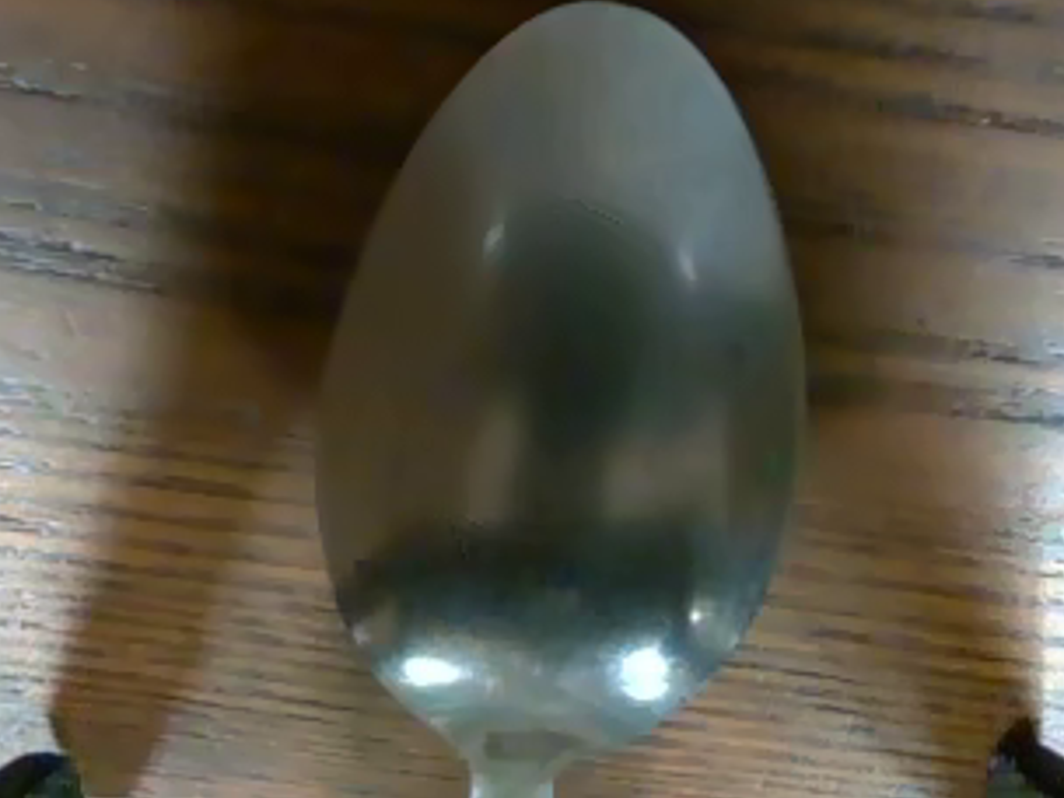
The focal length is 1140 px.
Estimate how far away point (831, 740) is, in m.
0.095
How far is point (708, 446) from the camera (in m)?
0.068
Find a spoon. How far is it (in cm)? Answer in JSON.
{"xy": [565, 351], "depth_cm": 6.6}
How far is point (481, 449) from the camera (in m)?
0.068
